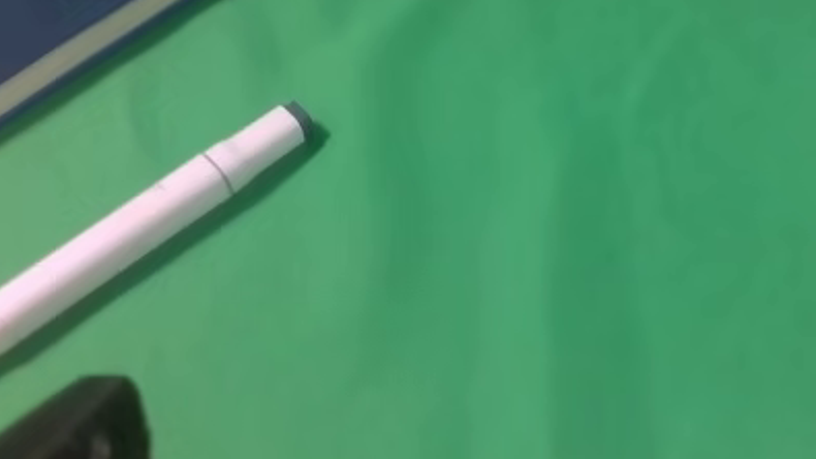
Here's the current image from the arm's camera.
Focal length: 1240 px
Q1. Euclidean distance, fingertips → the pen, in cm?
A1. 32.8

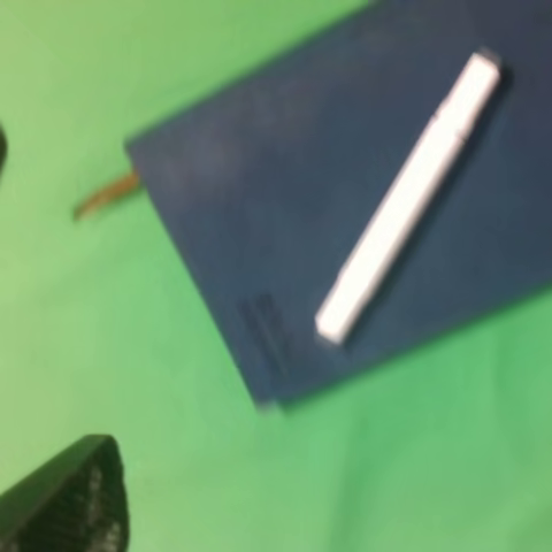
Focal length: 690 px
Q2. Euclidean distance, fingertips → the navy notebook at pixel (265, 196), in cm?
A2. 24.2

